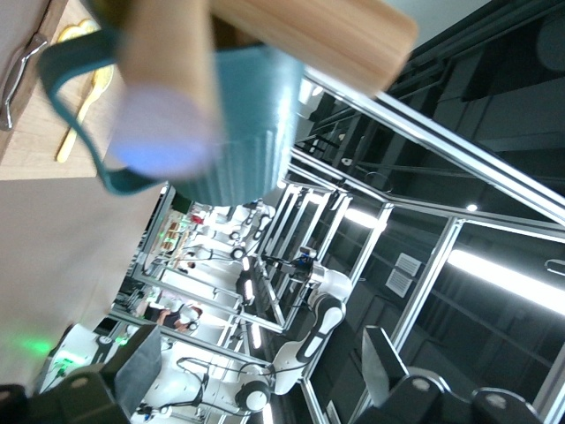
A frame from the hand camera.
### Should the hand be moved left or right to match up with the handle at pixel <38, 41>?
Left

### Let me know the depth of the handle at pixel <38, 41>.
38.7 centimeters

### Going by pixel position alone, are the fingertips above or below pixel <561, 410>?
Above

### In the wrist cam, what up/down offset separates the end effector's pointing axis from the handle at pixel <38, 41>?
Up: 24.0 centimeters

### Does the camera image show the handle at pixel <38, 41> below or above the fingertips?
Above

